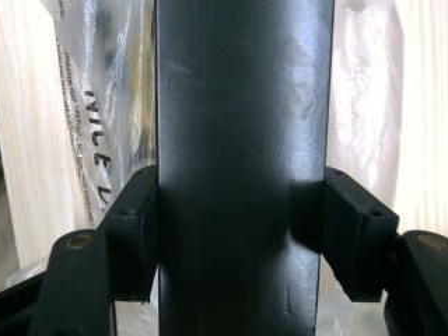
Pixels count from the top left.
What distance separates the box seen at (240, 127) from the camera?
87 mm
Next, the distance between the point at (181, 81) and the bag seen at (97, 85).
119 mm
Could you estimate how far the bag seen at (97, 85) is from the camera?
182 mm
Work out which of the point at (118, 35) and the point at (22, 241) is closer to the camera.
the point at (118, 35)
